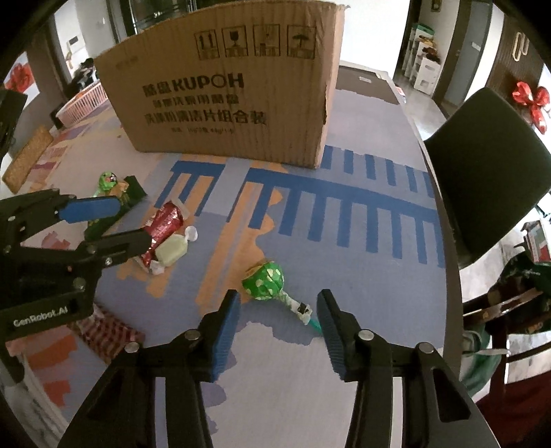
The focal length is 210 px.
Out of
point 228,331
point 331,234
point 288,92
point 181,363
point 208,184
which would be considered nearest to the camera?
point 181,363

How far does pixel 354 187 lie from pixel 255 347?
154 mm

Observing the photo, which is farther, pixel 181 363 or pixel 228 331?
pixel 228 331

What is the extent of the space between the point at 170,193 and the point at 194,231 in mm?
60

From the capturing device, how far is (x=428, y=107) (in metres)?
1.83

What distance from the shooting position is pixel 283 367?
0.381 ft

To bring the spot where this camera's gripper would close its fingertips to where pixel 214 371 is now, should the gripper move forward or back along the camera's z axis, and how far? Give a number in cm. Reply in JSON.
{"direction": "back", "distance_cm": 6.7}

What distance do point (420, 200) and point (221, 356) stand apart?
21.1 cm

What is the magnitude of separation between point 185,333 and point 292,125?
6.03 inches

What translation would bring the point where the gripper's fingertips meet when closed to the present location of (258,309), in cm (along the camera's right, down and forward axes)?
(-1.4, 1.1, 0.5)

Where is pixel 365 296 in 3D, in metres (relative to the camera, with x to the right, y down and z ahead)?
(0.061, 0.041, 0.136)

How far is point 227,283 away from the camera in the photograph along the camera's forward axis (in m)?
0.14

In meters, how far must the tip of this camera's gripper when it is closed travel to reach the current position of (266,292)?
0.01

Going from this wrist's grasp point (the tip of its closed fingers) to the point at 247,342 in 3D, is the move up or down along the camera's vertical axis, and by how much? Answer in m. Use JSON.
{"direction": "down", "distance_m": 0.031}

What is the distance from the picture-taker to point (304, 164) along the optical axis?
18.6 centimetres

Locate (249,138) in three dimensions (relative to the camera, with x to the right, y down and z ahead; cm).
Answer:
(-2.6, -8.6, 17.1)

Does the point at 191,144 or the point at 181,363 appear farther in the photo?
the point at 191,144

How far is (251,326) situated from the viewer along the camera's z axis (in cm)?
12.9

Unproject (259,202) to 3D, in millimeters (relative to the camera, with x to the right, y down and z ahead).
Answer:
(-16, -29, 174)

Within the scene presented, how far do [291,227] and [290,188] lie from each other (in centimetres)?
4.0

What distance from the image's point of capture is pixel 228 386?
0.11 m

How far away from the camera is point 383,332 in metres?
0.12

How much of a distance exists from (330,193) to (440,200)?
12.6cm

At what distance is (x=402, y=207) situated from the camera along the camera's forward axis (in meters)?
0.17

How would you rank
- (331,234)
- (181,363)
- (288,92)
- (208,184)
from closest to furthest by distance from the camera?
(181,363) → (288,92) → (331,234) → (208,184)

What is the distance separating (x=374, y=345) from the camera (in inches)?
2.62
